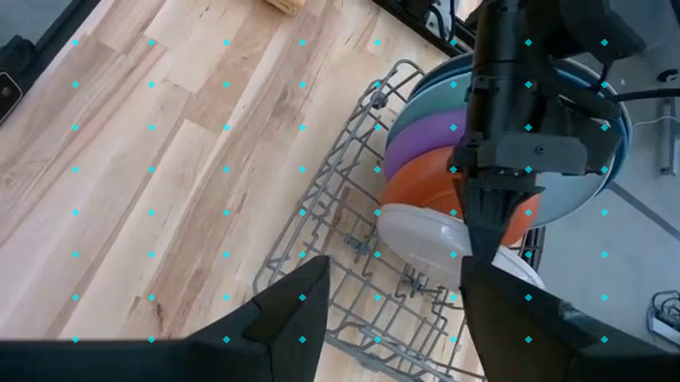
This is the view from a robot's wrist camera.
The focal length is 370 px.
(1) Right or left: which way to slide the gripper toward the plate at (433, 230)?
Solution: right
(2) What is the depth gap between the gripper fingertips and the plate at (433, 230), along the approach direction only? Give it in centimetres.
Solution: 19.5 cm
